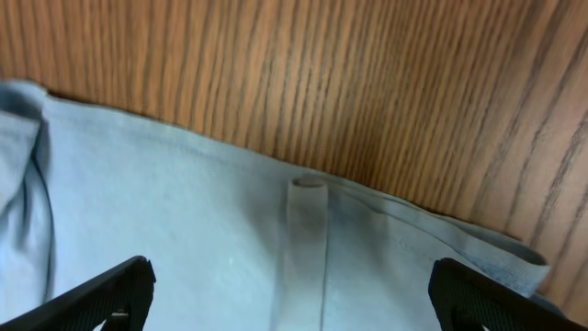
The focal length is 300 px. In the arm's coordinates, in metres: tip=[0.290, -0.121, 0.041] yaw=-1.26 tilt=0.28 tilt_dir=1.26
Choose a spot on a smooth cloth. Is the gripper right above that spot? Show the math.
Smooth cloth: pixel (285, 249)
Where the gripper would land: (315, 211)
Gap right in the picture ~ -0.015 m
Gap up in the picture ~ -0.024 m
Picture right, in the arm's axes = (cos(yaw), sin(yaw)) = (cos(-1.26), sin(-1.26)) = (0.306, -0.952)
Picture up, in the arm's axes = (-sin(yaw), cos(yaw)) = (0.952, 0.306)
Move = gap right * picture right + gap up * picture up = -0.015 * (0.306, -0.952) + (-0.024) * (0.952, 0.306) = (-0.027, 0.007) m
New position = tip + move = (0.290, -0.121) + (-0.027, 0.007) = (0.263, -0.114) m
Distance to move = sqrt((-0.027)**2 + 0.007**2) = 0.028 m
Lined up (within 0.02 m)? 0.028 >= 0.02, so no
